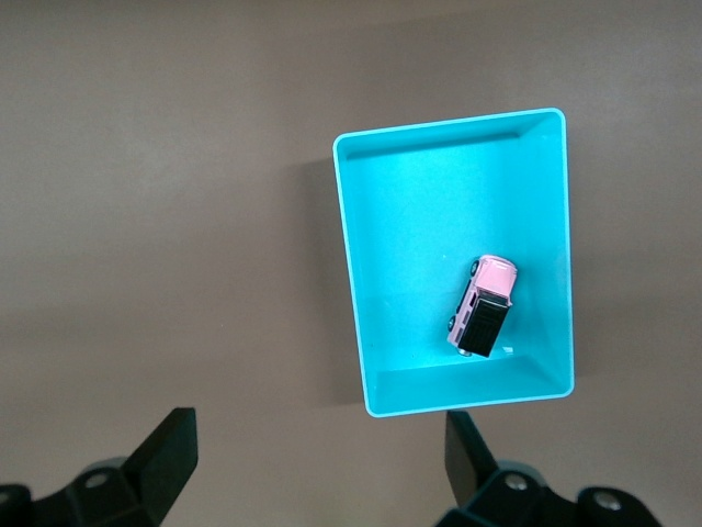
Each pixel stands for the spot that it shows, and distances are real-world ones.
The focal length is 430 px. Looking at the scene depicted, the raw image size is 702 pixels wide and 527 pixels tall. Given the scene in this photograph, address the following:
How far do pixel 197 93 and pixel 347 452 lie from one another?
51.6 centimetres

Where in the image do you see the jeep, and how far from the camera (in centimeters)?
[483,303], 49.9 centimeters

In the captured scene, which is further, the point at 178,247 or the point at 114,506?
the point at 178,247

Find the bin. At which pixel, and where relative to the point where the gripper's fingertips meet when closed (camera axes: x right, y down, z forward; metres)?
(362,320), offset (0.021, 0.004, 0.330)

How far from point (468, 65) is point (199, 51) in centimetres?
32.9

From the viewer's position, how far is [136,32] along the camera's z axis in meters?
0.515

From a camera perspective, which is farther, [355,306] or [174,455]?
[355,306]

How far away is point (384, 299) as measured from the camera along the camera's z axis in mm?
562

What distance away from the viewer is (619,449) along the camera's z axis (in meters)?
0.583

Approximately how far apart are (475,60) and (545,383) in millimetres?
392

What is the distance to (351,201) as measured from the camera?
523mm

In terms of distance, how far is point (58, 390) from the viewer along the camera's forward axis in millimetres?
592

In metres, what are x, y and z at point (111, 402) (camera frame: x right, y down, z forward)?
(-0.342, 0.193, 0.593)

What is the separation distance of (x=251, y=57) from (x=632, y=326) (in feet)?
1.957

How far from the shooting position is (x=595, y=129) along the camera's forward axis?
51.8 cm

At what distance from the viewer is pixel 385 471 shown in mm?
599

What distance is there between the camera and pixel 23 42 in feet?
1.707

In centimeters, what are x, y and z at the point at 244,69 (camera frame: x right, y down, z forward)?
(-13.5, -24.0, 51.8)
